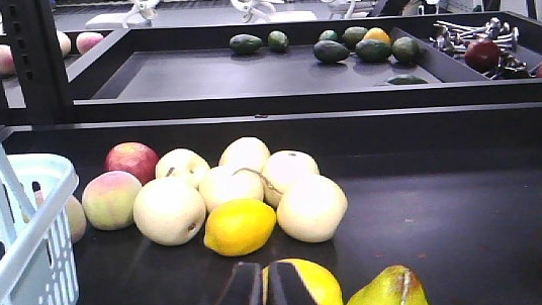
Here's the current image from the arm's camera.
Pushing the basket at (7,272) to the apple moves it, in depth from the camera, farther
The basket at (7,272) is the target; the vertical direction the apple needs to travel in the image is down.
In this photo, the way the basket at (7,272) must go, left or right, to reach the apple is right.
